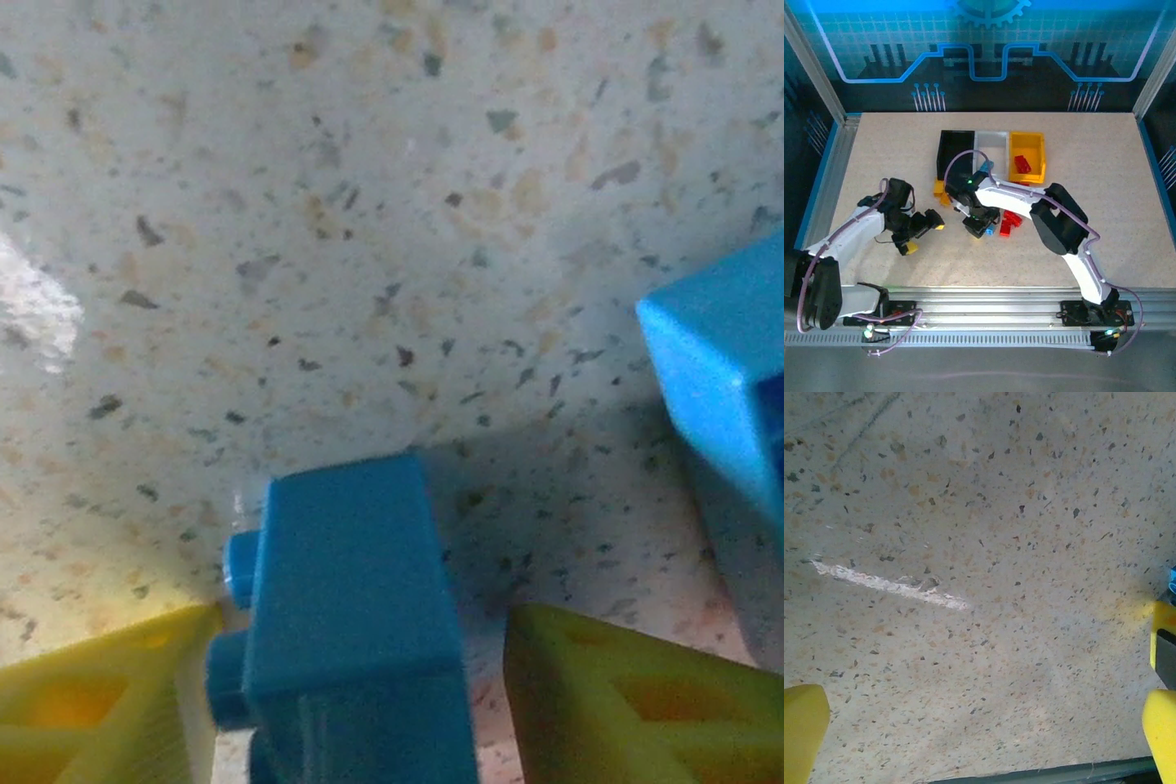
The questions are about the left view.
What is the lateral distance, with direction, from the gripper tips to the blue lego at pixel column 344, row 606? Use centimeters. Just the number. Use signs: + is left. 0.2
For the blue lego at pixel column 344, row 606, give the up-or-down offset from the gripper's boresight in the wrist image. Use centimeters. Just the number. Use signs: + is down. -2.8
